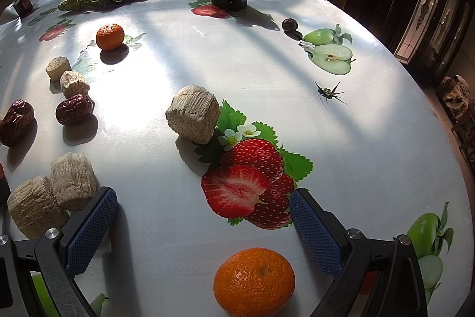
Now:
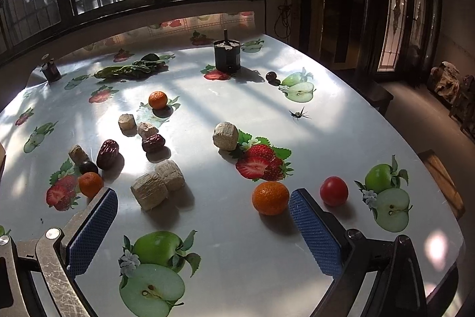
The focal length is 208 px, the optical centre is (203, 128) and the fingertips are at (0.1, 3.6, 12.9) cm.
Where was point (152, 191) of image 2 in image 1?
[32, 218]
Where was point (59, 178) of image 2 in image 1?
out of view
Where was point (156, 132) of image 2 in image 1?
[83, 90]
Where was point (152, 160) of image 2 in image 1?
[68, 140]
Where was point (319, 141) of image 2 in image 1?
[358, 151]
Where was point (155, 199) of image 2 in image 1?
[40, 232]
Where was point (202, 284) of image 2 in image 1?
out of view
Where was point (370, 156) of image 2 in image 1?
[421, 200]
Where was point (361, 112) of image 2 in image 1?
[419, 118]
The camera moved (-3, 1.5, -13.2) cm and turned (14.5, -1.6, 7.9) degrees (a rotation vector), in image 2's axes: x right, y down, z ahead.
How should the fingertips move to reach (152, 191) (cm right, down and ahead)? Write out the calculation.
In image 1: (32, 218)
Lens distortion: too large to triangulate
Estimated depth: about 19.1 cm
Right of the camera: about -4.9 cm
Down from the camera: about 6.0 cm
From the fingertips = (right, down, depth) - fingertips = (-4.9, 6.0, 19.1) - (0.1, 3.6, 12.9) = (-5.0, 2.4, 6.2) cm
Would closing now pinch that exact spot? no
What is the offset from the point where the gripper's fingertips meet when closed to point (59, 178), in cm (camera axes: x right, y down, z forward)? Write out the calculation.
In image 1: out of view, so can't triangulate
Estimated depth: about 24.3 cm
Right of the camera: about -20.9 cm
Down from the camera: about 7.2 cm
From the fingertips = (right, down, depth) - fingertips = (-20.9, 7.2, 24.3) - (0.1, 3.6, 12.9) = (-21.0, 3.6, 11.4) cm
Would closing now pinch that exact spot? no
